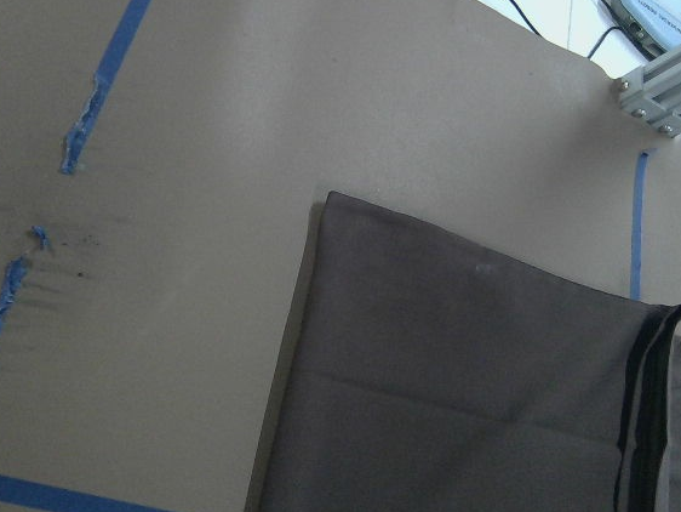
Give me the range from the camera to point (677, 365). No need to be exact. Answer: Around 44 centimetres.
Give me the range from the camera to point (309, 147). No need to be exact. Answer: Around 35 centimetres.
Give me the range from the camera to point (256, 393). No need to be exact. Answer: Around 30 centimetres.
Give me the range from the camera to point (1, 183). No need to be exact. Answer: Around 27 centimetres.
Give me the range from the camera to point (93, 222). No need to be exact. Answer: Around 28 centimetres.
